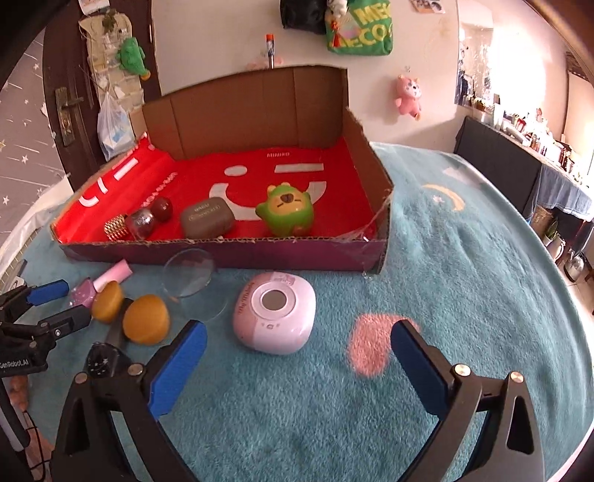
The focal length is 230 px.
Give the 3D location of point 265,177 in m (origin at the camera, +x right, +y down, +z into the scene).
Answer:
(-0.040, -0.100, 0.271)

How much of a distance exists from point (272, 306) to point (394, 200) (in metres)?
0.182

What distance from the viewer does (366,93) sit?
93.0 cm

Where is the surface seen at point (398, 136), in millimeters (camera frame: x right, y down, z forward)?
(582, -698, 1081)

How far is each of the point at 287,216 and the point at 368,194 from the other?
0.216 feet

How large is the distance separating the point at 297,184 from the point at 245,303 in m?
0.172

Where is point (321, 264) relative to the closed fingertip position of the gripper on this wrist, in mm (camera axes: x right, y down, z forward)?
(15, -31, 23)

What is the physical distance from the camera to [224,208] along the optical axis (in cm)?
19.1

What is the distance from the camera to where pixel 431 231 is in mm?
189

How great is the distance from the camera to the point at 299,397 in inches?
4.08

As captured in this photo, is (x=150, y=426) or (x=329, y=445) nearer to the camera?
(x=150, y=426)

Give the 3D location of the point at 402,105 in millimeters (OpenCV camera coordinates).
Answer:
(543, -790, 891)

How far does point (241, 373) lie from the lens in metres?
0.114

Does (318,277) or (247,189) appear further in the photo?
(247,189)

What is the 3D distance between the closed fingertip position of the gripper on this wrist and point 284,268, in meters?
0.045

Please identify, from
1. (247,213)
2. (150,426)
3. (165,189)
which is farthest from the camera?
(165,189)

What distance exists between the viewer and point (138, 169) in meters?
0.287

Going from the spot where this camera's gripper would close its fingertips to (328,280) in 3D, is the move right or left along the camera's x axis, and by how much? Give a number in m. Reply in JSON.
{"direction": "right", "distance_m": 0.021}

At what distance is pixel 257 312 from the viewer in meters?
0.116

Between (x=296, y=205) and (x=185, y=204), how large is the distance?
0.148 metres

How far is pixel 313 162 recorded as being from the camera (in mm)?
295

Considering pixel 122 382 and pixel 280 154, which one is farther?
pixel 280 154

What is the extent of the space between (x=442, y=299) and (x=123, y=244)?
0.241 meters

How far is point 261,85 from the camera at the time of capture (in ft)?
0.855

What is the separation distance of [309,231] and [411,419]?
151mm

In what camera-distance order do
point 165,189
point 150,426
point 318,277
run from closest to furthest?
point 150,426 < point 318,277 < point 165,189

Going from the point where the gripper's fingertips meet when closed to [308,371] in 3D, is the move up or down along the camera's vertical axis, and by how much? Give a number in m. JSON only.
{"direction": "down", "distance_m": 0.027}
